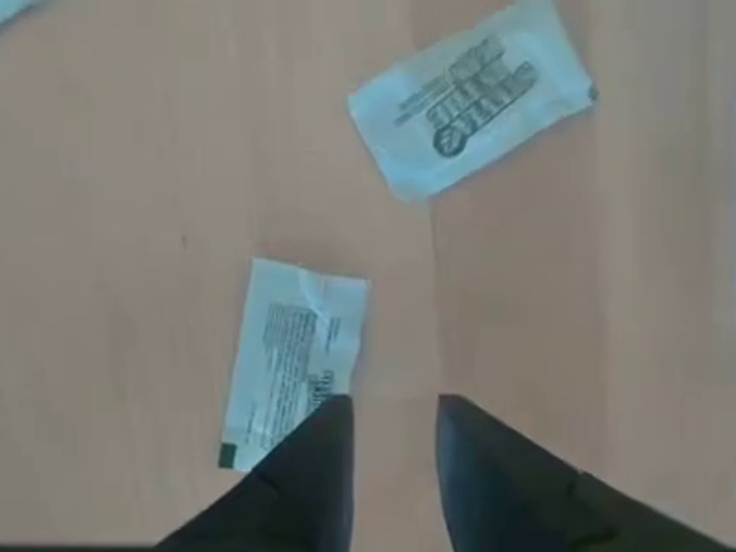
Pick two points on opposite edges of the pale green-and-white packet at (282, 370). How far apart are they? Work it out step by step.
Real span: about 3.2 cm
Edges: (236, 362), (351, 382)
Apparent span = sqrt((351 - 236)^2 + (382 - 362)^2) = 117 px
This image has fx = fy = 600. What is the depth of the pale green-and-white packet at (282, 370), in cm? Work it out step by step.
Distance = focal length * real span / apparent span = 600 * 3.2 / 117 = 16.4 cm
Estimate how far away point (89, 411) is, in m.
0.164
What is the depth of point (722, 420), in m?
0.175
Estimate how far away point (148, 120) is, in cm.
15.2
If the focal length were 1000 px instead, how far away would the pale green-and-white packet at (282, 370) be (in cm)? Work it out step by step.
Distance = focal length * real span / apparent span = 1000 * 3.2 / 117 = 27.4 cm
